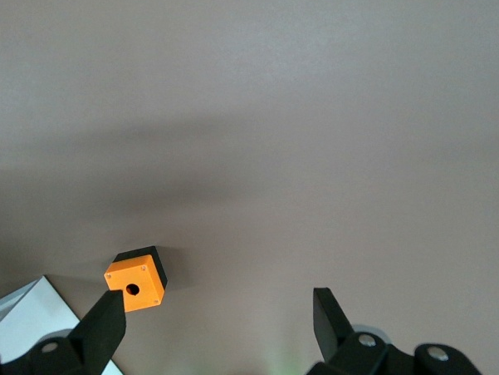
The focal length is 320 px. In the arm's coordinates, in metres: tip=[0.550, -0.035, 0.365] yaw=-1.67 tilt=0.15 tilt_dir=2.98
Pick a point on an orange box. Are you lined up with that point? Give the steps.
Orange box: pixel (135, 273)
Where the gripper would land: (233, 153)
Offset right in the image: about -0.156 m
Offset up in the image: about -0.177 m
Image right, in the arm's axes = (cos(yaw), sin(yaw)) = (cos(-1.67), sin(-1.67)) = (-0.099, -0.995)
Image up, in the arm's axes = (-sin(yaw), cos(yaw)) = (0.995, -0.099)
Move = offset right * image right + offset up * image up = -0.156 * (-0.099, -0.995) + (-0.177) * (0.995, -0.099) = (-0.161, 0.173) m
New position = tip + move = (0.550, -0.035) + (-0.161, 0.173) = (0.389, 0.138) m
Distance to move = sqrt((-0.161)^2 + 0.173^2) = 0.236 m
Lined up (within 0.02 m)? 0.236 >= 0.02, so no
